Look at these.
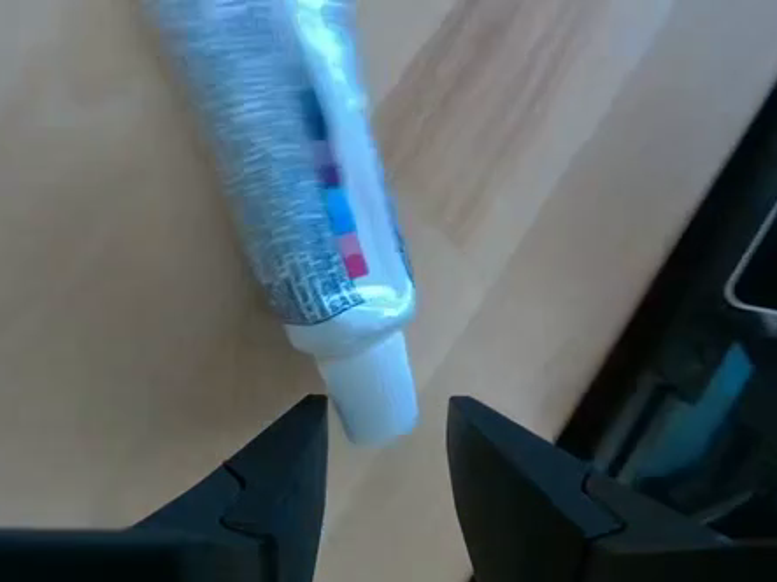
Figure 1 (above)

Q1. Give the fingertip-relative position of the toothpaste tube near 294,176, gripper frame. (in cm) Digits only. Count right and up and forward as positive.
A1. (-1.7, 4.6, 0.1)

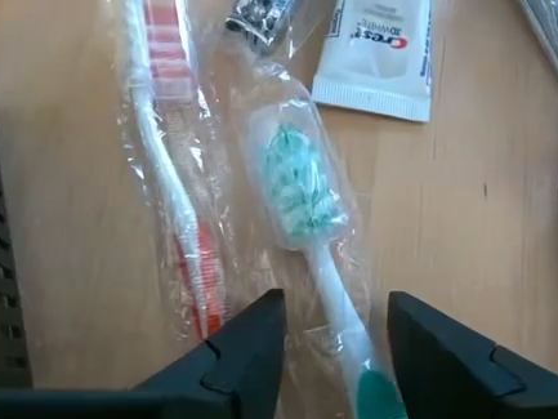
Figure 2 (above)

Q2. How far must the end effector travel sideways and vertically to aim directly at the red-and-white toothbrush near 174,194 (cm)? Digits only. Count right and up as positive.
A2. (-4.4, 2.7)

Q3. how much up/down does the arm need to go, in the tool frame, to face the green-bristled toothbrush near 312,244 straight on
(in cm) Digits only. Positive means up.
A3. 1.7

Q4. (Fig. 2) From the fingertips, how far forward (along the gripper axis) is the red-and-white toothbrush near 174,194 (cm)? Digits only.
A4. 1.5

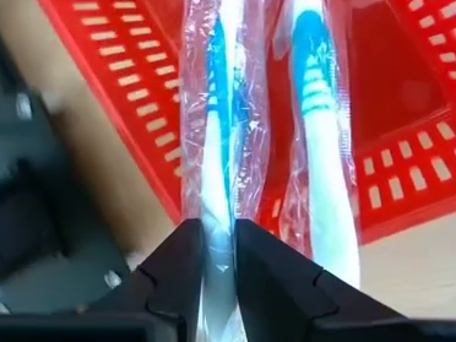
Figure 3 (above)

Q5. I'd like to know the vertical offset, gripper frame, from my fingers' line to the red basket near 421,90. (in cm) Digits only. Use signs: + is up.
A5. 3.1

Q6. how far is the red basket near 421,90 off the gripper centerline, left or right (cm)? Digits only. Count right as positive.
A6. 8.4

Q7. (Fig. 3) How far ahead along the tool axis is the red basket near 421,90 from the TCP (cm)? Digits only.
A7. 5.8

